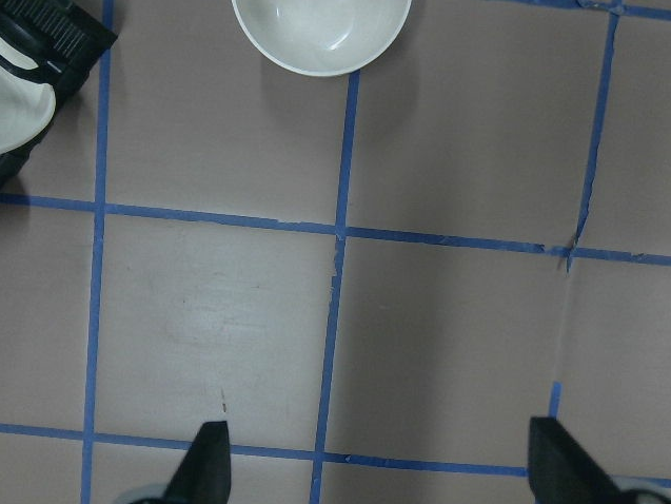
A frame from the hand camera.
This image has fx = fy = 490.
The direct distance between the surface at <572, 230> and the surface at <570, 47> works out to 7 inches.
In this image, the depth of the surface at <552, 140> is roughly 19 inches.
The z-distance from the camera to the surface at <535, 69> is 19 inches.
